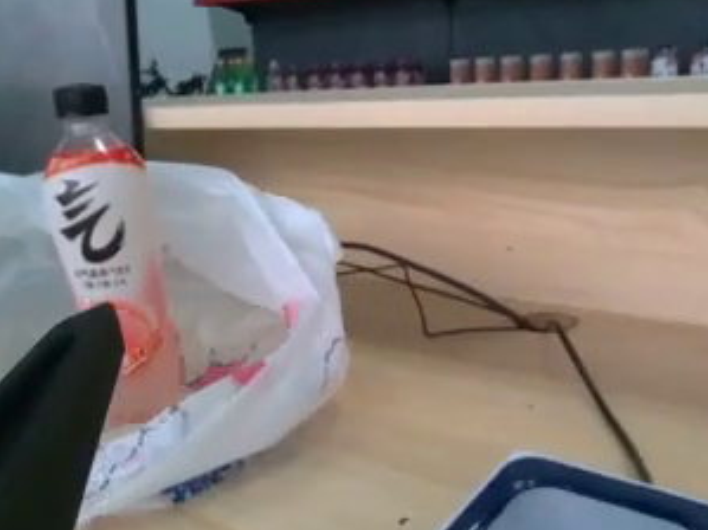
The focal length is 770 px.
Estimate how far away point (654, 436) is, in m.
0.442
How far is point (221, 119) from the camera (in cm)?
64.6
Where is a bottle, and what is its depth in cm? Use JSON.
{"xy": [98, 199], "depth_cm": 45.0}
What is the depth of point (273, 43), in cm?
242.4
